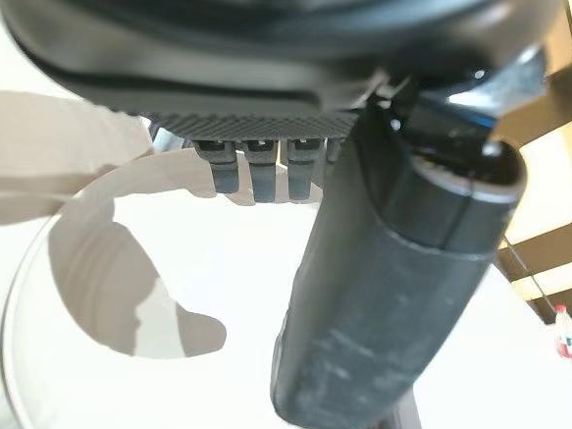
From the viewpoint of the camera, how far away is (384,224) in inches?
1.90

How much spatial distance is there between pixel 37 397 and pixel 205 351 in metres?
0.075

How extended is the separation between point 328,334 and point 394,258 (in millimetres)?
25

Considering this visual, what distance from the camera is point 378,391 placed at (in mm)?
67

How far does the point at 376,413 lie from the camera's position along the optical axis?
0.073 metres

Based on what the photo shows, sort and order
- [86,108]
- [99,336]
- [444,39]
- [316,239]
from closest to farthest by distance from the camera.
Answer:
[444,39]
[316,239]
[99,336]
[86,108]

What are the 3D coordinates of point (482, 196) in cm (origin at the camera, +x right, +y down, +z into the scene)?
(2.8, -0.2, 4.2)

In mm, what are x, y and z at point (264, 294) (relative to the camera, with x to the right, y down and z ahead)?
(-15, 56, 208)

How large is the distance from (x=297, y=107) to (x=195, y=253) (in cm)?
15.4

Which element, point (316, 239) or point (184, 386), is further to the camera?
point (184, 386)

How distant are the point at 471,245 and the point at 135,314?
169 mm

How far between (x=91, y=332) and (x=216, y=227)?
3.52 inches

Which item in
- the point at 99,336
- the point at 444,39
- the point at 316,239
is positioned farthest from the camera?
the point at 99,336

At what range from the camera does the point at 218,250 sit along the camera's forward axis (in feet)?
0.671

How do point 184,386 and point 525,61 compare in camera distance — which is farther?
point 184,386

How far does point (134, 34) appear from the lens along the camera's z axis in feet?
0.147

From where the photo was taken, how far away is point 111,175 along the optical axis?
192mm

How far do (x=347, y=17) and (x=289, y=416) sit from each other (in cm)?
9.4

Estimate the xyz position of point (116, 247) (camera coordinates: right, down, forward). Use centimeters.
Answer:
(-9.5, 1.9, 17.3)

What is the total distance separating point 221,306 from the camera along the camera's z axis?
0.622 feet

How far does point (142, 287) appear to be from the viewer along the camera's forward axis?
6.76 inches

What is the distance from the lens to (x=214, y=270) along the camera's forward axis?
7.77 inches

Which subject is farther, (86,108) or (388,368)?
(86,108)
